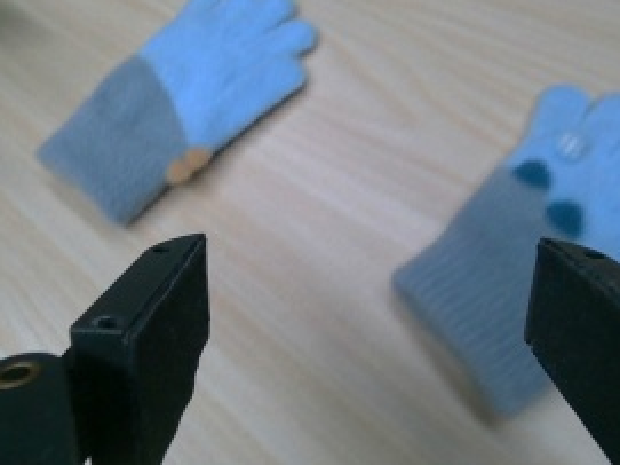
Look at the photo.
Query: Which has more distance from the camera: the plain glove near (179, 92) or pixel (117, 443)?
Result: The plain glove near (179, 92).
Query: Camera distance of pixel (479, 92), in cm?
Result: Approx. 20.9 centimeters.
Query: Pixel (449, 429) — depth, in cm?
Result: Approx. 15.4 centimeters.
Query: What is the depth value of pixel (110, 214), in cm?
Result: Approx. 19.3 centimeters.
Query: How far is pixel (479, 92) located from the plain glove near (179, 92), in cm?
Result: Approx. 12.9 centimeters.
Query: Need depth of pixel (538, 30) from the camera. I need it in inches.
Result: Approx. 8.6 inches.
